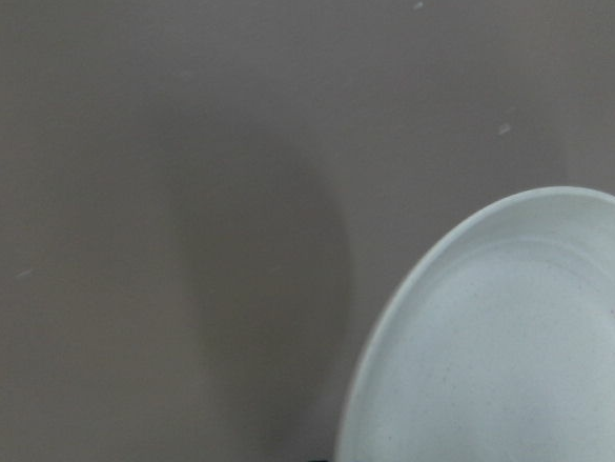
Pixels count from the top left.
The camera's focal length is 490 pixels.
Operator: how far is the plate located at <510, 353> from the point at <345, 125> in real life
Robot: Approx. 14.0cm
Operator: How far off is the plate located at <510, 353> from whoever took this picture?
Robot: Approx. 19.7cm
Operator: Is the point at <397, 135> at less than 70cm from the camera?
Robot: Yes
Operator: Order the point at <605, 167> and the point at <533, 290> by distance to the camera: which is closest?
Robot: The point at <533, 290>
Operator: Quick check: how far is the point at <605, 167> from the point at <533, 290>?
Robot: Approx. 25.4cm
